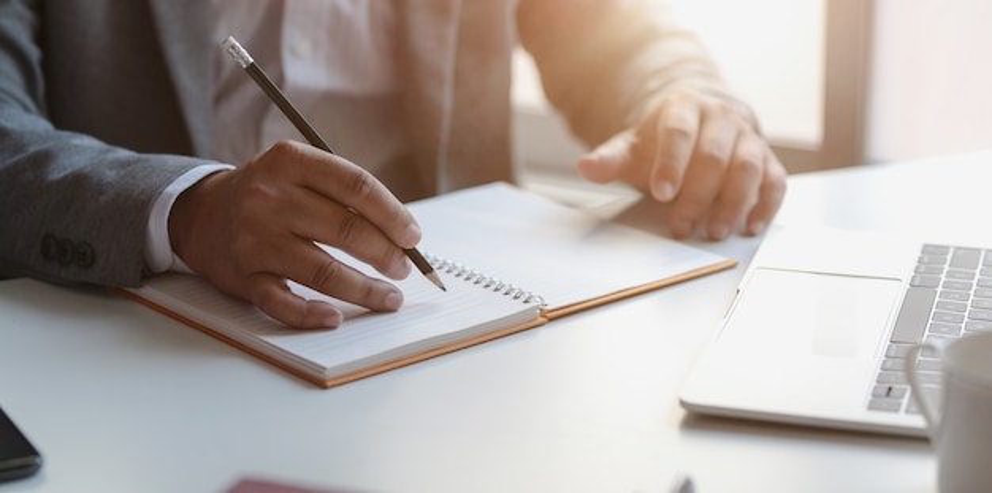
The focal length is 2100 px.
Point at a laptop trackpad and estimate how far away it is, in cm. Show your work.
Position in the image: (810, 314)
Endpoints: (728, 321), (892, 309)
Apparent size = √((892 - 728)² + (321 - 309)²) = 164 px
Real size ≈ 7.2 cm
Distance from the camera = focal length × real size / apparent size = 2100 × 7.2 / 164 = 92.2 cm
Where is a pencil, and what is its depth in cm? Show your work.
Position in the image: (309, 132)
Endpoints: (227, 37), (446, 290)
Apparent size = √((446 - 227)² + (290 - 37)²) = 335 px
Real size ≈ 15.2 cm
Distance from the camera = focal length × real size / apparent size = 2100 × 15.2 / 335 = 95.3 cm
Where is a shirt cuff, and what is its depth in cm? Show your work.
Position in the image: (160, 221)
Endpoints: (151, 270), (197, 167)
Apparent size = √((197 - 151)² + (270 - 167)²) = 113 px
Real size ≈ 5.3 cm
Distance from the camera = focal length × real size / apparent size = 2100 × 5.3 / 113 = 98.5 cm
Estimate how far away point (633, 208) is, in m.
1.119
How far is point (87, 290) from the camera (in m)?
0.994
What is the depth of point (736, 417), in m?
0.828
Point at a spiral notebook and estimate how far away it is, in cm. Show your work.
Position in the image: (477, 270)
Endpoints: (130, 294), (729, 260)
Apparent size = √((729 - 130)² + (294 - 260)²) = 600 px
Real size ≈ 27.8 cm
Distance from the camera = focal length × real size / apparent size = 2100 × 27.8 / 600 = 97.3 cm
